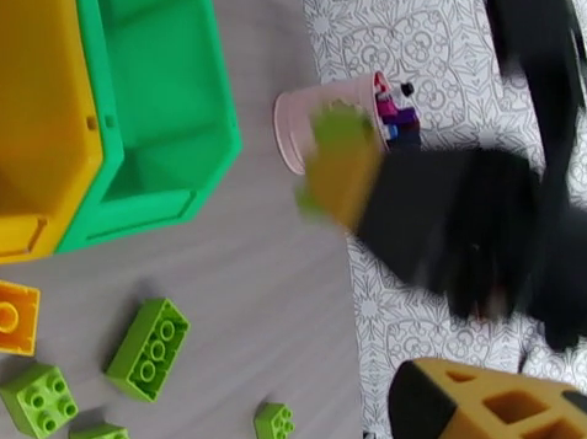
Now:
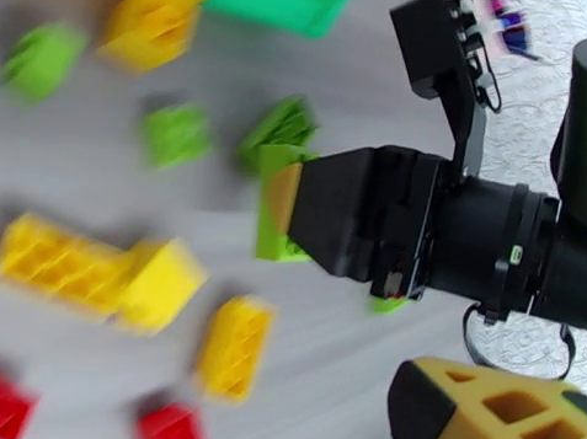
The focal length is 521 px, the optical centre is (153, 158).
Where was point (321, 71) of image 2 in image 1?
[188, 224]
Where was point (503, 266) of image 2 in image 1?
moved
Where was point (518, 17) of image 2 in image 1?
[410, 111]
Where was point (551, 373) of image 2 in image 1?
hidden
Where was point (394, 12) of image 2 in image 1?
moved
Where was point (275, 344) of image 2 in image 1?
out of view
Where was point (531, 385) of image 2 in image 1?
on the gripper
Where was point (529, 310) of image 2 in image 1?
moved
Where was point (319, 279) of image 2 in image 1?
out of view
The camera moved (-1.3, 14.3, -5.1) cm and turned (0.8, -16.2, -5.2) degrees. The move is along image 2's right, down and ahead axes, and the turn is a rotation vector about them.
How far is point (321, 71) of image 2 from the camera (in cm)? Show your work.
Match in image 1: (188, 224)
Lens distortion: too large to triangulate
Estimated depth ≈ 44.2 cm
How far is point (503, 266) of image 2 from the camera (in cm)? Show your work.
Match in image 1: it moved, so can't triangulate
Estimated depth ≈ 17.3 cm
